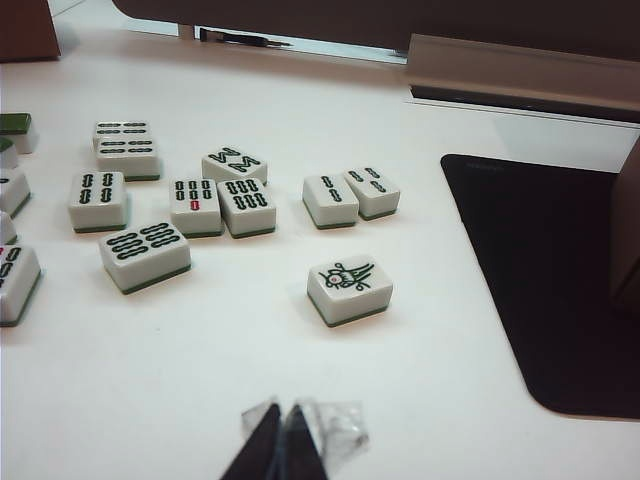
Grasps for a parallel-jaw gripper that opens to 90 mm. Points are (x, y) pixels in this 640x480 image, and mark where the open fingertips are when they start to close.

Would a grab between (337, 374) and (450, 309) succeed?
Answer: No

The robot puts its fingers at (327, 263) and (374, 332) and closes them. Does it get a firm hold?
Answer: Yes

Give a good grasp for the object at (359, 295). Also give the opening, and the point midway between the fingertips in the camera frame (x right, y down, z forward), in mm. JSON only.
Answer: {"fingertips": [[314, 261], [388, 337]], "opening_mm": 75, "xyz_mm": [12, 34, 282]}

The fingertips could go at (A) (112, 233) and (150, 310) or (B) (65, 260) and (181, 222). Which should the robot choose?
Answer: A

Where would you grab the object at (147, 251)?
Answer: [[85, 290], [203, 244]]

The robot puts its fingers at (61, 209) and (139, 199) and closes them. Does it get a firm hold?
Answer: Yes

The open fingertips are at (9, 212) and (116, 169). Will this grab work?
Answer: No

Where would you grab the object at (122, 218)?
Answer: [[57, 211], [143, 205]]

